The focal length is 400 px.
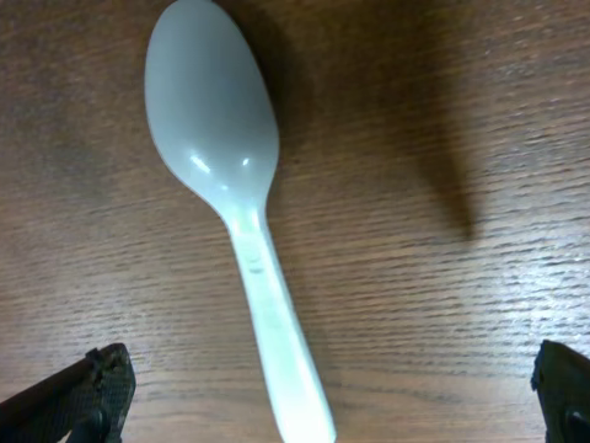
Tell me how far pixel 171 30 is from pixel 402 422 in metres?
0.15

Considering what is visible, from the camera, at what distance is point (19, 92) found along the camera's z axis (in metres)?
0.12

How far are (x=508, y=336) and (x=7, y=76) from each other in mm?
169

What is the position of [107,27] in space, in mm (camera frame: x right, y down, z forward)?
(-48, -50, 106)

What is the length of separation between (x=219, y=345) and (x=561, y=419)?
10.8cm

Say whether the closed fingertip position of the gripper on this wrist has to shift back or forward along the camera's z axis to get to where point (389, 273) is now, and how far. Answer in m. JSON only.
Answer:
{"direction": "forward", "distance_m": 0.028}

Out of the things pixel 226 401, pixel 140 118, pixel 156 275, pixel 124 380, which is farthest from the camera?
pixel 226 401

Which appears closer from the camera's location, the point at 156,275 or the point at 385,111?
the point at 385,111

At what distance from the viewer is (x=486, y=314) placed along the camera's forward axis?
0.400 ft

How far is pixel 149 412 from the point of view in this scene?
0.568ft

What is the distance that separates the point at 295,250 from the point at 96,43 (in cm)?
7.9

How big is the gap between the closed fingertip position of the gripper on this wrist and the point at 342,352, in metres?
0.05

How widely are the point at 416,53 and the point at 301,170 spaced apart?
1.66 inches

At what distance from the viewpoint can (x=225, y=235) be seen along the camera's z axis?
127 millimetres

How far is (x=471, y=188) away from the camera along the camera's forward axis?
0.11 m

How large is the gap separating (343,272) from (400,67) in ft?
0.20

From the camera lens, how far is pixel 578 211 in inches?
4.04

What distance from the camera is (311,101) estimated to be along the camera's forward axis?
0.342 ft

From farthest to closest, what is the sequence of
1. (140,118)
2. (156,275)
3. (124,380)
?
1. (156,275)
2. (140,118)
3. (124,380)

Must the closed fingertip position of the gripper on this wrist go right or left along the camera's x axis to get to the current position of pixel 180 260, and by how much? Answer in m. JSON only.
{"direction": "left", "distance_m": 0.045}

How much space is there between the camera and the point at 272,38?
0.10m

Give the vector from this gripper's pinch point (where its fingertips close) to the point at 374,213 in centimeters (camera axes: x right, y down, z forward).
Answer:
(1.6, -3.7, 2.0)

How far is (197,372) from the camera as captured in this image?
0.515ft

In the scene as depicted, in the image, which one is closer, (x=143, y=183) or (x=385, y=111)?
(x=385, y=111)

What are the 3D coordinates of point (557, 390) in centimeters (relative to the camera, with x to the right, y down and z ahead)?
(5.8, 3.7, 8.3)

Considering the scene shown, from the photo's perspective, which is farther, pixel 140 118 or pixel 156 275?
pixel 156 275

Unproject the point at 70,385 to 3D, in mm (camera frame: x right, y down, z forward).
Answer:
(-41, 30, 77)
